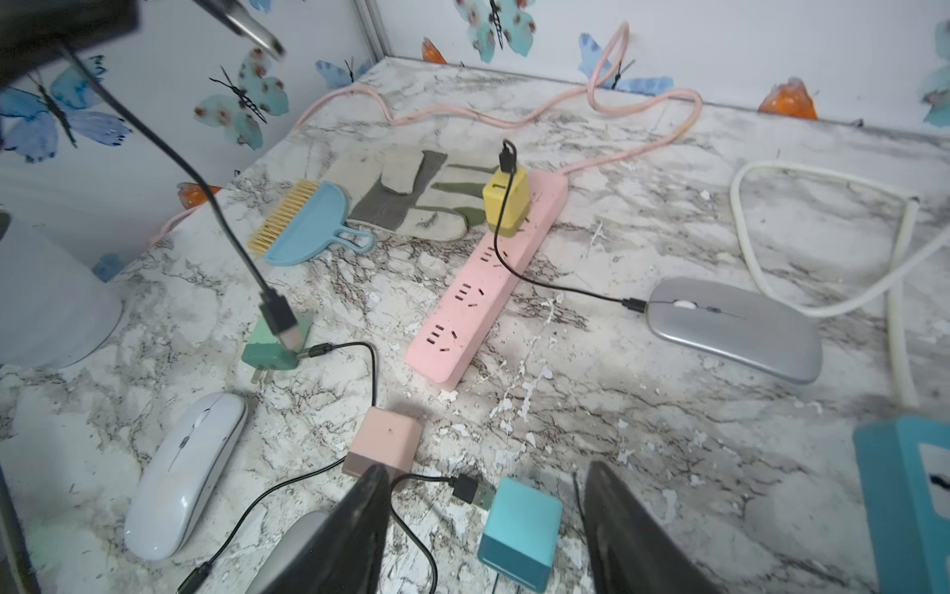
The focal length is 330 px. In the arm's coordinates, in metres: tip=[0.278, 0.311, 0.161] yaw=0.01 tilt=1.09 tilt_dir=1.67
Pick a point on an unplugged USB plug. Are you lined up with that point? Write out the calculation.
Unplugged USB plug: pixel (473, 491)
Spot straight below the gripper: (514, 519)
Offset right in the picture ≈ -0.028 m
Offset up in the picture ≈ 0.016 m
Picture right, in the arm's axes = (cos(yaw), sin(yaw)) = (cos(0.01), sin(0.01)) = (1.000, 0.010)
Picture up, in the arm's axes = (-sin(yaw), cos(yaw)) = (-0.010, 1.000)
Move = offset right · picture right + offset up · picture up = -0.028 · (1.000, 0.010) + 0.016 · (-0.010, 1.000) = (-0.028, 0.016) m
New position = tip + move = (0.278, 0.311) + (-0.028, 0.016) = (0.250, 0.327) m
Length of the move = √((-0.028)² + 0.016²) = 0.032 m
Lined up (within 0.02 m)? 0.032 ≥ 0.02, so no
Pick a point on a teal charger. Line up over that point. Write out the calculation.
Teal charger: pixel (518, 535)
Spot straight below the gripper: (514, 519)
Offset right in the picture ≈ 0.002 m
Offset up in the picture ≈ -0.007 m
Picture right, in the arm's axes = (cos(yaw), sin(yaw)) = (cos(0.01), sin(0.01)) = (1.000, 0.010)
Picture up, in the arm's axes = (-sin(yaw), cos(yaw)) = (-0.010, 1.000)
Move = offset right · picture right + offset up · picture up = 0.002 · (1.000, 0.010) + (-0.007) · (-0.010, 1.000) = (0.002, -0.007) m
New position = tip + move = (0.278, 0.311) + (0.002, -0.007) = (0.280, 0.304) m
Length of the move = √(0.002² + (-0.007)²) = 0.007 m
Lined up to begin with (within 0.02 m)? 0.007 < 0.02, so yes
